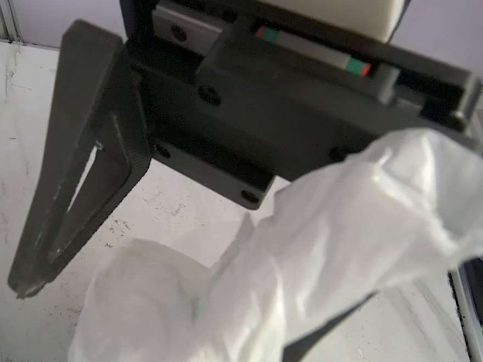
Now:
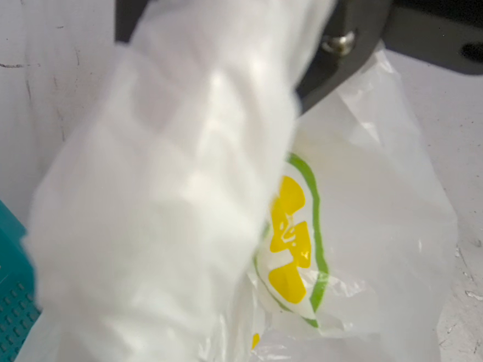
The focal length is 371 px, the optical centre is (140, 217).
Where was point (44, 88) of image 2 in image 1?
out of view
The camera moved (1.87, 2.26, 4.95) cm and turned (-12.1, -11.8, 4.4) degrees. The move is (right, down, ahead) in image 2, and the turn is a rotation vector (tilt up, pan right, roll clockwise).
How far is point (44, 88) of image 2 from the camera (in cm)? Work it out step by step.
Same point in image 1: out of view, so can't triangulate
Estimated depth ≈ 45.9 cm
